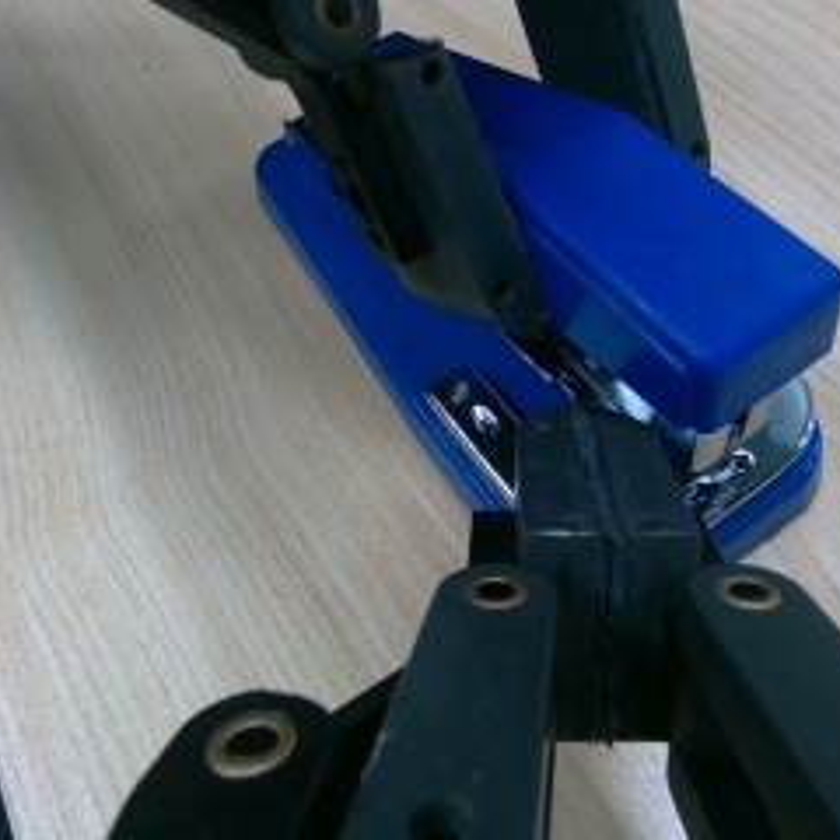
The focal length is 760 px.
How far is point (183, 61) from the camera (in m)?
0.214
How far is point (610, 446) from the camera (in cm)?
8.1
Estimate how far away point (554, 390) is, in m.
0.120
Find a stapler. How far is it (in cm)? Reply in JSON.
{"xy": [547, 271], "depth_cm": 9.6}
